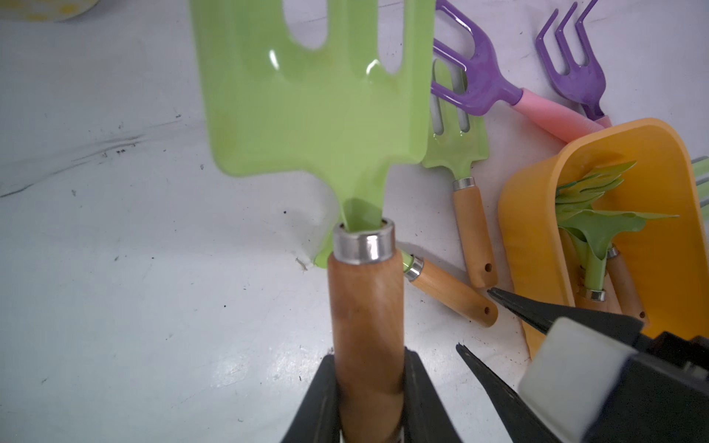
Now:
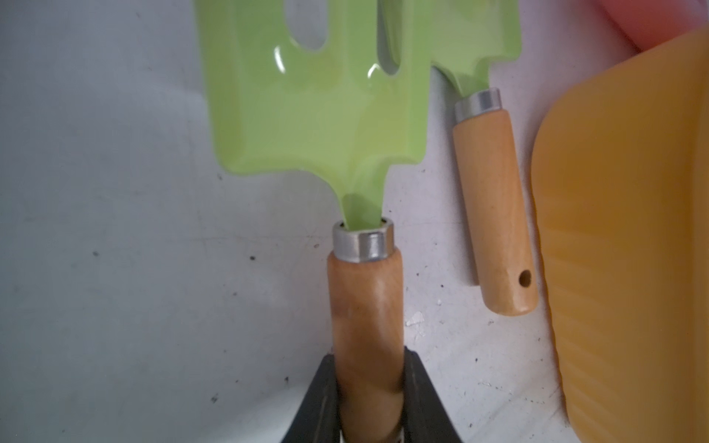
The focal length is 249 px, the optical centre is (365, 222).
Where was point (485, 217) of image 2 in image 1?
[462, 233]
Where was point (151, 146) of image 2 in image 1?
[325, 198]
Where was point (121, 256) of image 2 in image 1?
[311, 239]
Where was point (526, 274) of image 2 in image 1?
[489, 265]
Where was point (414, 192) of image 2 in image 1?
[428, 220]
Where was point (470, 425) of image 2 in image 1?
[463, 361]
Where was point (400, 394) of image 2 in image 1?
on the gripper
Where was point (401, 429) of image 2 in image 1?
on the gripper
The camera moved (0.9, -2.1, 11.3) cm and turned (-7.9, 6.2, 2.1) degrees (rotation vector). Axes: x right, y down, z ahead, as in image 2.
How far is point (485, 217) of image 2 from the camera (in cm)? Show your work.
In image 1: (462, 233)
Lens distortion: small
Without the rotation = (462, 233) rotated by (7.9, -6.2, -2.1) degrees = (432, 196)
Parallax in x = 432 − 485 = -53 px
Pixels from centre = 432 − 365 = 67 px
Depth = (focal length × move right − pixels from centre × move ahead) ÷ parallax = (249 × 0.9 − 67 × 11.3) ÷ (-53) = (224.1 − 757.1) ÷ (-53) = -533 ÷ (-53) = 10.1 cm
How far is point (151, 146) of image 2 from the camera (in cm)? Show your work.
In image 1: (325, 198)
Lens distortion: small
Without the rotation = (325, 198) rotated by (7.9, -6.2, -2.1) degrees = (294, 164)
Parallax in x = 294 − 151 = 143 px
Pixels from centre = 294 − 365 = -71 px
Depth = (focal length × move right − pixels from centre × move ahead) ÷ parallax = (249 × 0.9 − (-71) × 11.3) ÷ 143 = (224.1 − (-802.3)) ÷ 143 = 1026.4 ÷ 143 = 7.2 cm
